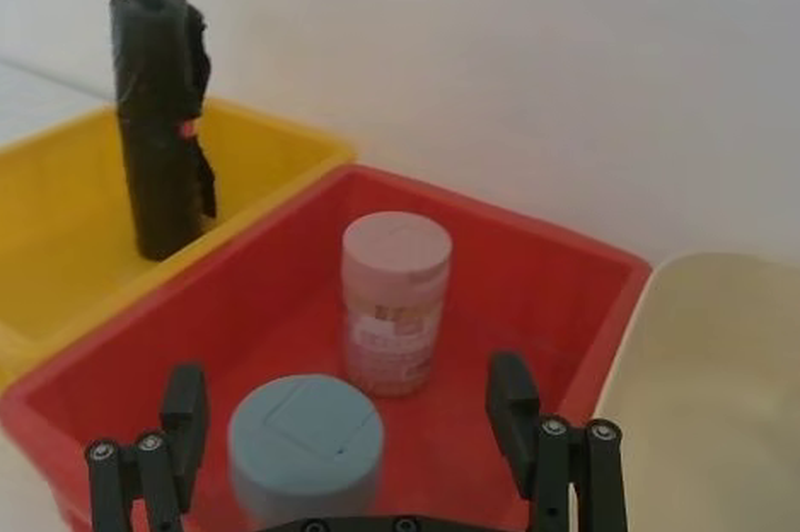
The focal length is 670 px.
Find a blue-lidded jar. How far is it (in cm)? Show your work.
Location: (306, 442)
Edge pixels: (230, 456), (382, 438)
Apparent span = √((382 - 230)² + (456 - 438)²) = 153 px
True span ≈ 4.7 cm
Distance = focal length · true span / apparent span = 670 · 4.7 / 153 = 20.6 cm
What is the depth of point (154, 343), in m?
0.292
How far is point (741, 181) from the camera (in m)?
0.373
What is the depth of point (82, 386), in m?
0.265
